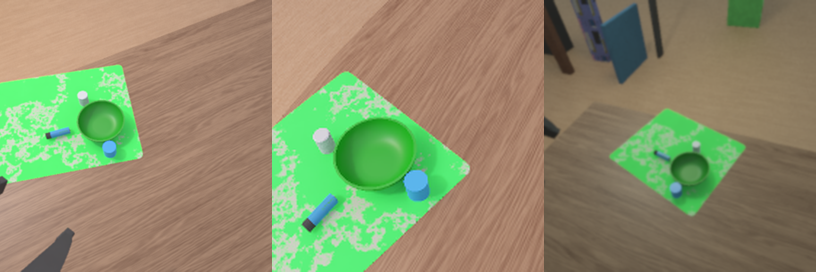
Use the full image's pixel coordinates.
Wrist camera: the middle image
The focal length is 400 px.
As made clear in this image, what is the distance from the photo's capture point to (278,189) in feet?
1.578

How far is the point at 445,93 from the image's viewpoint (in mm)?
532

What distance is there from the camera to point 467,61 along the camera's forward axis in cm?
56.2

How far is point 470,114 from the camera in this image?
19.96 inches

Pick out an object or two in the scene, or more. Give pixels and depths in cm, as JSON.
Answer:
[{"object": "battery", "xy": [319, 213], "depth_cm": 43.9}, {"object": "bowl", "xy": [374, 153], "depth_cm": 48.6}, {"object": "cylinder", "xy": [416, 185], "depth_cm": 42.7}]
